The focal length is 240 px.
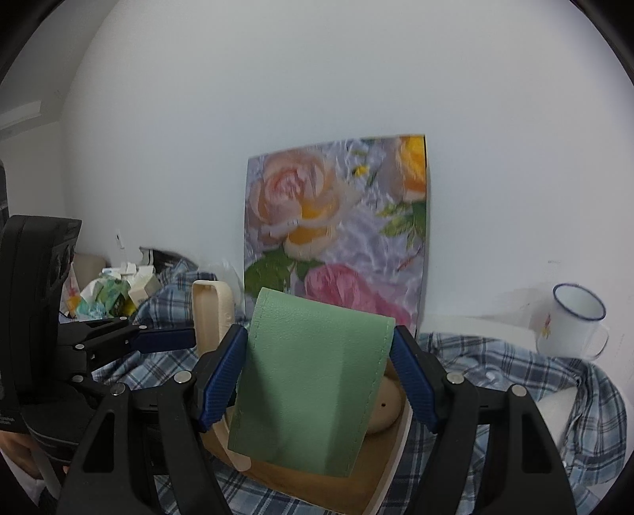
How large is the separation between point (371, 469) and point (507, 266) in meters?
0.349

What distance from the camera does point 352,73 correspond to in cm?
29.0

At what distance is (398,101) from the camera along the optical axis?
284mm

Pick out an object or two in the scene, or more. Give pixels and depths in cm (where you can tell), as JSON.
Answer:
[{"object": "folded green leatherette pouch", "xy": [309, 384], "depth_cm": 10.3}, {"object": "white enamel mug", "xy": [575, 321]}]

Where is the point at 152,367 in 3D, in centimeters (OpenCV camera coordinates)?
(-25.2, 15.6, 28.9)

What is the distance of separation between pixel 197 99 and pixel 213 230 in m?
0.320

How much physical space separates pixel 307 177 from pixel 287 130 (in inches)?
4.42

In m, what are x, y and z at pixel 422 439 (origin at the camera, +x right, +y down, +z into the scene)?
(0.107, 0.176, 0.182)

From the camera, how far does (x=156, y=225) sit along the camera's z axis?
2.044 feet

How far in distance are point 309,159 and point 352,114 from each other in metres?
0.102

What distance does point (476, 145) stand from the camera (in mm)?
264

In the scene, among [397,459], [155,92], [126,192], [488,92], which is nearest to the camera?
[397,459]

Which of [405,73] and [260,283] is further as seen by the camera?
[260,283]

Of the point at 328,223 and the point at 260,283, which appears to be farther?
the point at 260,283

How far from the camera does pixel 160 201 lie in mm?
576

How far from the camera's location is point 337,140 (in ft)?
1.126

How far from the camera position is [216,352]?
8.9 centimetres

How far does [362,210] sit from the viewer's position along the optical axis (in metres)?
0.307
